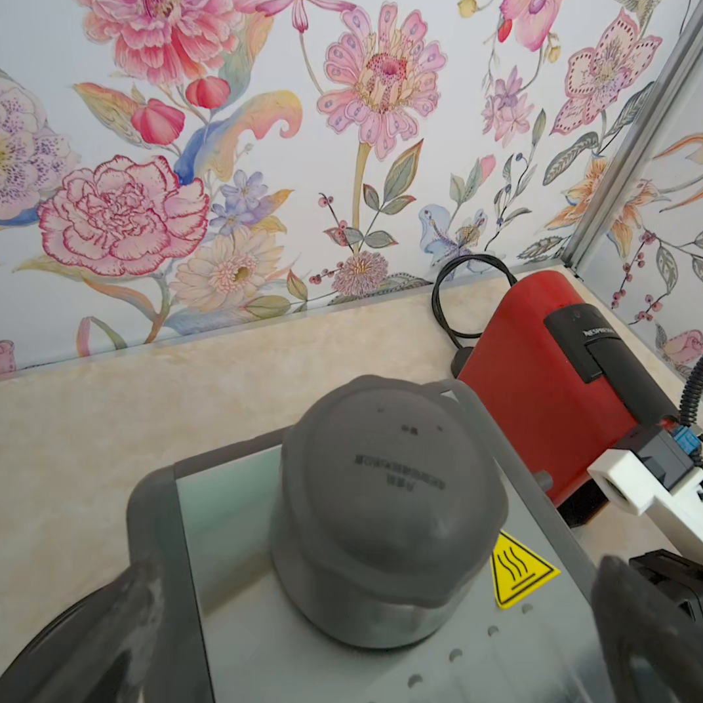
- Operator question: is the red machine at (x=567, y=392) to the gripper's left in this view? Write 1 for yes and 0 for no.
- 0
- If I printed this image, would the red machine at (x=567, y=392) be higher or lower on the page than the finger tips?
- Higher
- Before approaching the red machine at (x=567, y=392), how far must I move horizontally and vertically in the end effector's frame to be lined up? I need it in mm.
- Right 160 mm, down 122 mm
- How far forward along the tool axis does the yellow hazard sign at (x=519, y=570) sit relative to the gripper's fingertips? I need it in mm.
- Approx. 50 mm
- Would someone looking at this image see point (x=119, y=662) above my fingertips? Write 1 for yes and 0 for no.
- 0
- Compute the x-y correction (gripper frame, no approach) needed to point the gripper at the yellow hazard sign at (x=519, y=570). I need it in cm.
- Right 5.3 cm, down 6.2 cm
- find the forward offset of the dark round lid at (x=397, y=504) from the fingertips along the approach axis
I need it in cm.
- Approx. 2.7 cm
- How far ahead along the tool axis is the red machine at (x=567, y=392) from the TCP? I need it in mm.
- Approx. 252 mm
